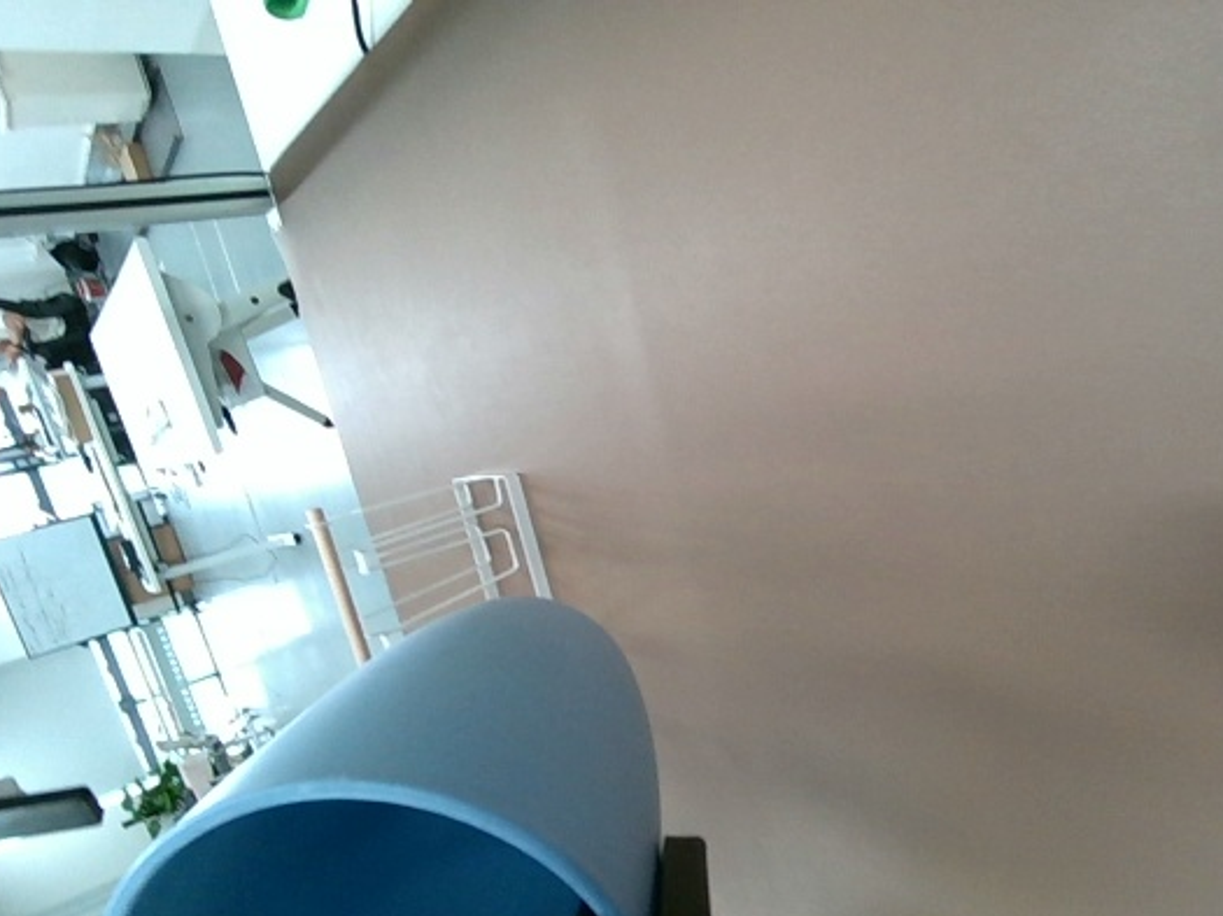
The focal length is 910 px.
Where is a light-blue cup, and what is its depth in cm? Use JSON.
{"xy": [464, 793], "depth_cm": 11.9}
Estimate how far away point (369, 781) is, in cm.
11.6
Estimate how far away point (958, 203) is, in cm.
41.1
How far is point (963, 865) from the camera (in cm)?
55.6
